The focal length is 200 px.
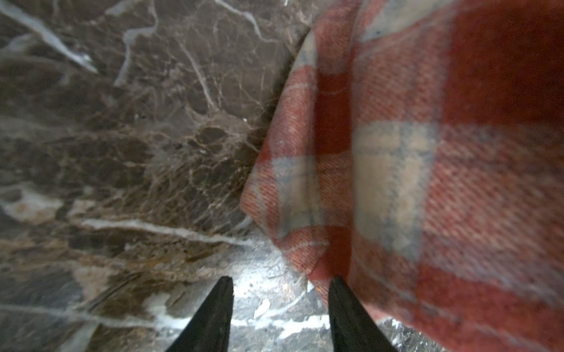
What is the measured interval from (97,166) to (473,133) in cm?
14.1

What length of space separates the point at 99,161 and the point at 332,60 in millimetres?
131

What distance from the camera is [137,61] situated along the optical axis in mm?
90

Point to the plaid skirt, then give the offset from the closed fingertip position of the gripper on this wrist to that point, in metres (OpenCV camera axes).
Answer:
(427, 152), offset (0.052, -0.058, -0.027)

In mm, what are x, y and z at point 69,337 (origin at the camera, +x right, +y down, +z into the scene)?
(-87, 62, 81)

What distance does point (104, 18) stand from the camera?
8.4 centimetres

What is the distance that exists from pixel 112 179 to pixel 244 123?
0.223ft

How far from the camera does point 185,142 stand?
10.1 cm

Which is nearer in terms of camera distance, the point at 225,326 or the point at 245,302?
the point at 225,326

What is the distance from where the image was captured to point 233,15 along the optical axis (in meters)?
0.111

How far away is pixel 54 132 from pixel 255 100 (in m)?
0.089

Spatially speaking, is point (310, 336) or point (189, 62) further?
point (310, 336)

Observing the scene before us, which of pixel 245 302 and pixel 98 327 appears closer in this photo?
pixel 98 327

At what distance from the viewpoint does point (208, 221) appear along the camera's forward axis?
0.353 ft

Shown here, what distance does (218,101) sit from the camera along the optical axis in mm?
109

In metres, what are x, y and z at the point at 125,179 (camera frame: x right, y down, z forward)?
(-0.070, 0.001, 0.089)

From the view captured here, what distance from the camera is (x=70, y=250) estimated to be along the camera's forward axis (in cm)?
8.1

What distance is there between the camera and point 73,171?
3.18 inches
